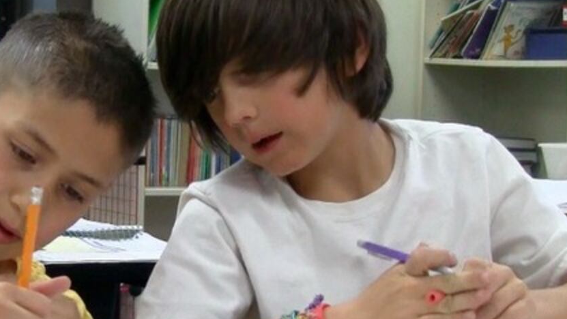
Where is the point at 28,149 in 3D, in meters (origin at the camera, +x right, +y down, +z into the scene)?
(-0.21, -0.01, 1.17)

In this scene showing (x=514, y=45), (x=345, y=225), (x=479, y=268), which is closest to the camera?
(x=479, y=268)

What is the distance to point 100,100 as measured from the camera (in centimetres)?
121

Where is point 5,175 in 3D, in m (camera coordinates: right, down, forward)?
(-0.23, 0.01, 1.17)

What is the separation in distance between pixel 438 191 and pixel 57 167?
17.5 inches

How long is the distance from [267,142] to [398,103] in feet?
12.2

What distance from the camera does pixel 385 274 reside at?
1180 mm

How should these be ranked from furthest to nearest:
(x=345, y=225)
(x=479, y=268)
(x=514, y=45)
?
1. (x=514, y=45)
2. (x=345, y=225)
3. (x=479, y=268)

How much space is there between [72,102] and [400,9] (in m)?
3.88

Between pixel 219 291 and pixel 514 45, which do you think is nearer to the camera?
pixel 219 291

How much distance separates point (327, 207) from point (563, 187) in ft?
6.51

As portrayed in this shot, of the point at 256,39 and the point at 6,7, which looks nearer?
the point at 256,39

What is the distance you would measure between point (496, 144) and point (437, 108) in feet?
11.5

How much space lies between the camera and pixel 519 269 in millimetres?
1473

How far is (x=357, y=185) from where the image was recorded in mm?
1453

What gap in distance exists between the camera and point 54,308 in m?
1.23

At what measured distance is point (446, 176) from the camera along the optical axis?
1.46 m

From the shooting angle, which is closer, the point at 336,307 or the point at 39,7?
the point at 336,307

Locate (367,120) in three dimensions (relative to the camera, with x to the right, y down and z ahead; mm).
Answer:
(86, -40, 1457)

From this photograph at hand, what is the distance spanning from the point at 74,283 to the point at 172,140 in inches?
99.4

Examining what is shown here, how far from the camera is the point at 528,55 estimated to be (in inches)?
181

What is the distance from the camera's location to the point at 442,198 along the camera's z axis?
4.74 feet

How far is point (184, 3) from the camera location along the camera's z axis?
4.40 feet
